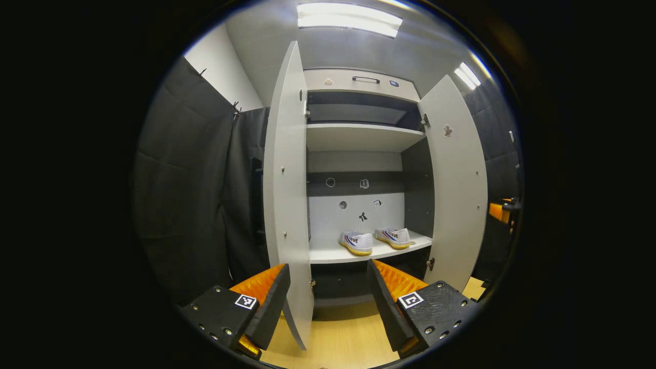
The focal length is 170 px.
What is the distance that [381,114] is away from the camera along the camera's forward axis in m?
0.660

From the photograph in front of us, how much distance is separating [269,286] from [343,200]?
2.019 feet

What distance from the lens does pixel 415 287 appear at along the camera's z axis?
3.45 inches

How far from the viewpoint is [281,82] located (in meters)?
0.214

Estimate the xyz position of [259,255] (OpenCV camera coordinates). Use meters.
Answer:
(-0.494, 0.565, 1.005)

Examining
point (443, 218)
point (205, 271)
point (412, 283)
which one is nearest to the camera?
point (412, 283)

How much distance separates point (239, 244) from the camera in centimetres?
98.5

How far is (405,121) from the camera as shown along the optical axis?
65.3 cm

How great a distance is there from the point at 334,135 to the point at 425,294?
0.564 metres

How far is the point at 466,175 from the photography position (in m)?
0.347

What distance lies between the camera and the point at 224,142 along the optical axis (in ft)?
3.598

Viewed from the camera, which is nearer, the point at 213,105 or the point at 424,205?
the point at 424,205

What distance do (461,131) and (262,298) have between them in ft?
1.938

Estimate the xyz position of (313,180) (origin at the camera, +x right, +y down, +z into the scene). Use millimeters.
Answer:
(-59, -28, 705)

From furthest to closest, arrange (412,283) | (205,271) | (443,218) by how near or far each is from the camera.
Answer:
(205,271) > (443,218) > (412,283)

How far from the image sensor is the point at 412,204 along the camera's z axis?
65.4cm

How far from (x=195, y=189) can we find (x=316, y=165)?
2.651ft

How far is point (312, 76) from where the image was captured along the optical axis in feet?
1.660

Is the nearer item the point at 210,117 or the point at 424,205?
the point at 424,205

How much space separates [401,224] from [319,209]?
1.336 feet

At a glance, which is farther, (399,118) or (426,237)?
(399,118)

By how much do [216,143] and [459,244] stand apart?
154.6 centimetres

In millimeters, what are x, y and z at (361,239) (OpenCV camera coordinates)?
(114, 204, 522)
